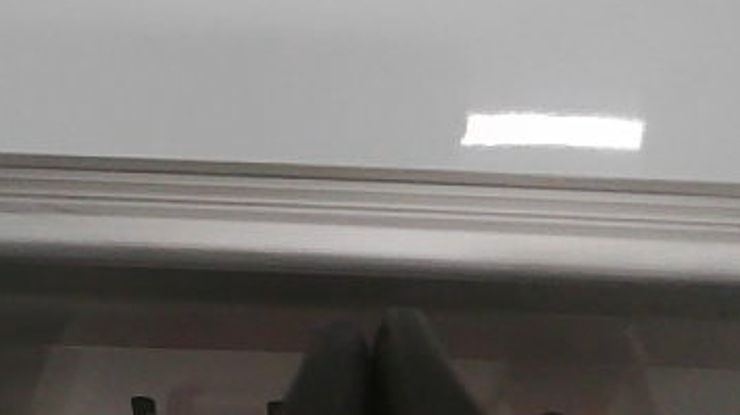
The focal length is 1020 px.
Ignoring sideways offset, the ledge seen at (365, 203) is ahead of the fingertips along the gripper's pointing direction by 83mm.
